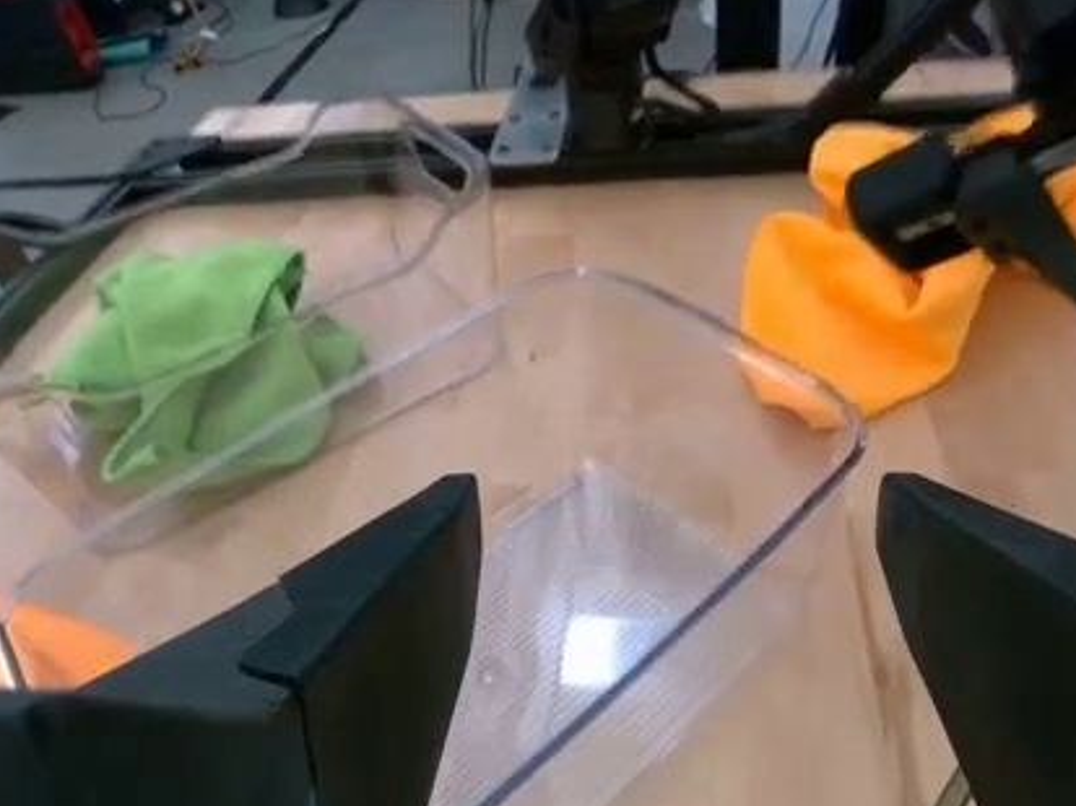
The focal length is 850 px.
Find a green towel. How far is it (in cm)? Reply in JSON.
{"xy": [193, 344], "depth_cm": 40.4}
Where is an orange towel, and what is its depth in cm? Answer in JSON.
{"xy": [864, 321], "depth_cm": 41.9}
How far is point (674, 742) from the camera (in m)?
0.307
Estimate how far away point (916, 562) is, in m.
0.095
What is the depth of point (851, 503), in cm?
37.2
